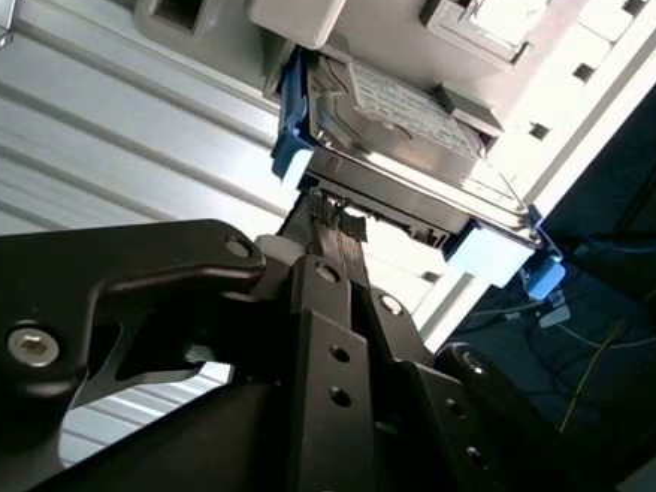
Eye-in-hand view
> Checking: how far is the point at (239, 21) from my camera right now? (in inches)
About 12.7 inches
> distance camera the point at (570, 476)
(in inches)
About 3.9 inches
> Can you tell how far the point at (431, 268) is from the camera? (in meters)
About 0.419 meters
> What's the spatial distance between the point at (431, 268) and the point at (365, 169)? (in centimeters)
About 22.1 centimeters
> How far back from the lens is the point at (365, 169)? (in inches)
About 8.3 inches
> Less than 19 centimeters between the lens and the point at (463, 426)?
Yes
